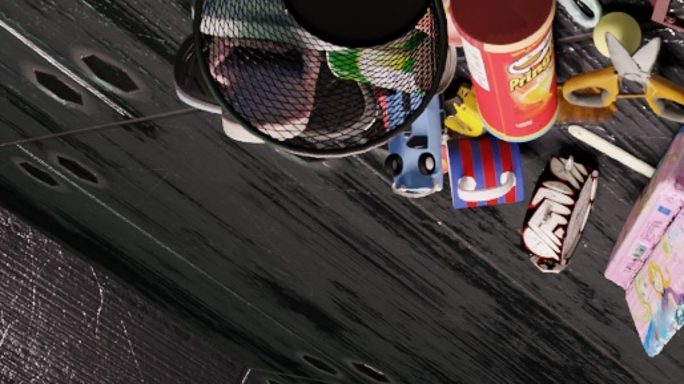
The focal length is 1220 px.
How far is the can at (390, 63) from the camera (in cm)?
122.3
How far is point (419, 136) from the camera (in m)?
1.321
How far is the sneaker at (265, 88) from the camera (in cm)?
138.9
